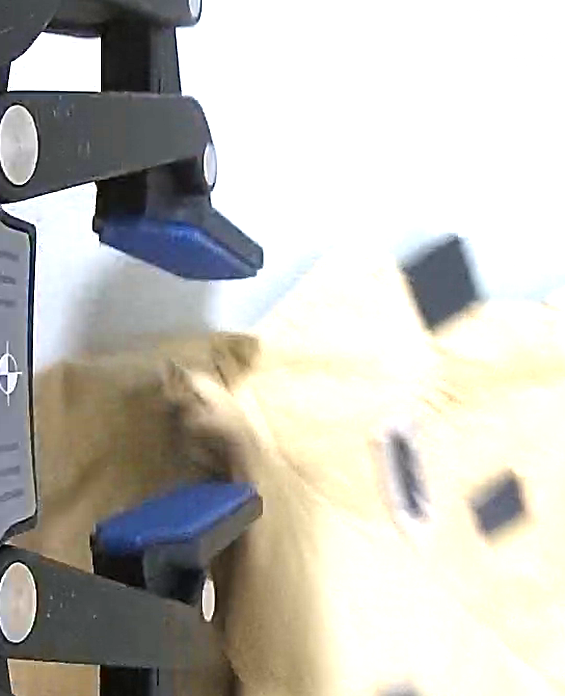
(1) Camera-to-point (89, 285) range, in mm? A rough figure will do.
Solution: 210 mm.
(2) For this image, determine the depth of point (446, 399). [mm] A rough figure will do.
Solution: Somewhere near 277 mm.
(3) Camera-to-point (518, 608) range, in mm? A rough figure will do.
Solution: About 331 mm from the camera.
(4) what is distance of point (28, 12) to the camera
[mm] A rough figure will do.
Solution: That's 66 mm.
